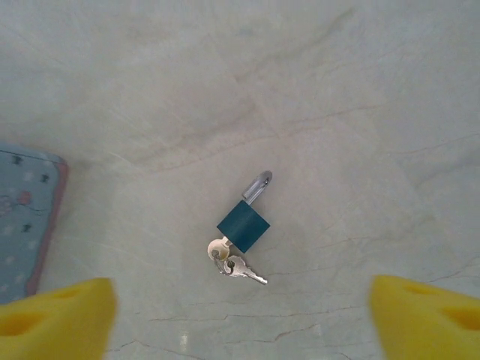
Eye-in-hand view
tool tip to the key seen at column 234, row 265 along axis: 8 cm
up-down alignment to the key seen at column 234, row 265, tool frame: down 6 cm
